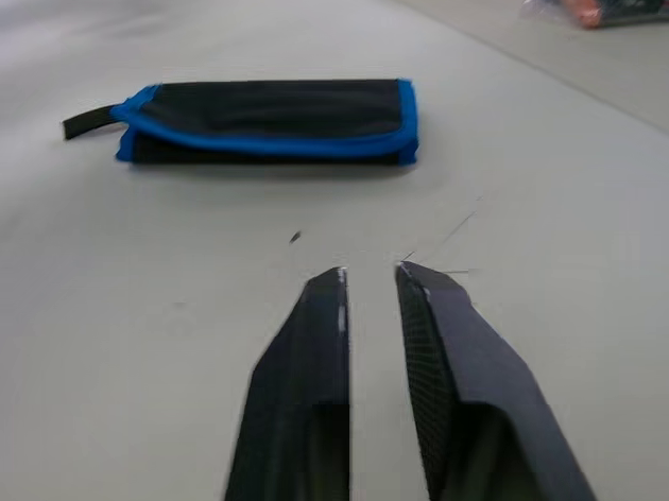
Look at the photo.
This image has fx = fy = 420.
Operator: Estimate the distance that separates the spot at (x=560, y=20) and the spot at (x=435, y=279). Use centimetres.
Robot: 36.0 centimetres or so.
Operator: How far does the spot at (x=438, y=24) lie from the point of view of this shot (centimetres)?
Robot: Close to 34.4 centimetres.
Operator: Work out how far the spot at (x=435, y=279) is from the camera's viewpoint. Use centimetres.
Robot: Somewhere near 8.1 centimetres.
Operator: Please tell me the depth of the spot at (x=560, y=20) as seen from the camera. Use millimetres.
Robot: The camera is 337 millimetres from the spot at (x=560, y=20).
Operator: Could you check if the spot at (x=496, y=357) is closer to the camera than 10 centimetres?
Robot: yes
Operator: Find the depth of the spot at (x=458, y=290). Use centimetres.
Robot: Close to 7.6 centimetres.
